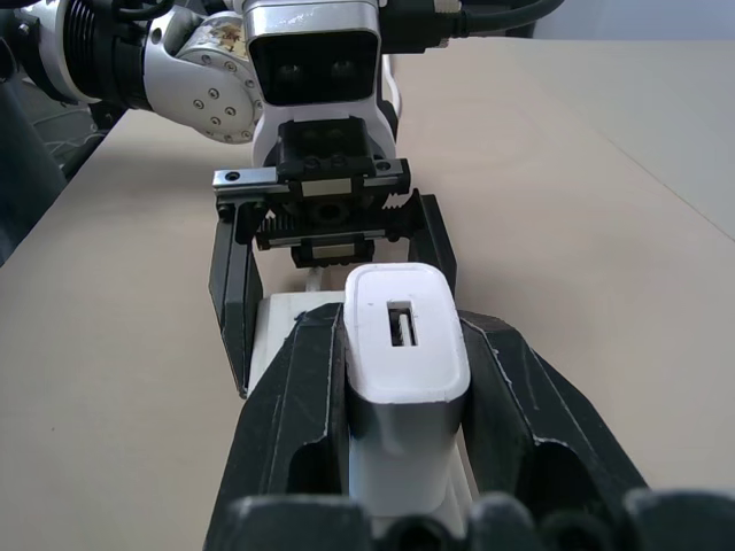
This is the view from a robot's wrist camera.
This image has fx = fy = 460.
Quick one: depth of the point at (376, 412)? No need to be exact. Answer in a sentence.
From the lens, the point at (376, 412) is about 8 centimetres away.
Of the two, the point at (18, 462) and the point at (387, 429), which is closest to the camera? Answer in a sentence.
In the comparison between the point at (18, 462) and the point at (387, 429), the closer to the camera is the point at (387, 429).
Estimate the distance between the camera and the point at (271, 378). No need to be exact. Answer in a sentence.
From the lens, the point at (271, 378) is about 7 centimetres away.
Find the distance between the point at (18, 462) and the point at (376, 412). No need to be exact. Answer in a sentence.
The straight-line distance between the point at (18, 462) and the point at (376, 412) is 13 centimetres.
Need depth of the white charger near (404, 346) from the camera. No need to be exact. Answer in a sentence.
In camera coordinates, the white charger near (404, 346) has a depth of 9 centimetres.
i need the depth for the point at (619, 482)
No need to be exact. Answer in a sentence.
From the viewpoint of this photo, the point at (619, 482) is 6 centimetres away.
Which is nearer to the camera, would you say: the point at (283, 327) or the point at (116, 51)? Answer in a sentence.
Of the two, the point at (283, 327) and the point at (116, 51), the one nearest the camera is the point at (283, 327).
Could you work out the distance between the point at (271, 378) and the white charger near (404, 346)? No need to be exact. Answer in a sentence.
The point at (271, 378) and the white charger near (404, 346) sit about 3 centimetres from each other.
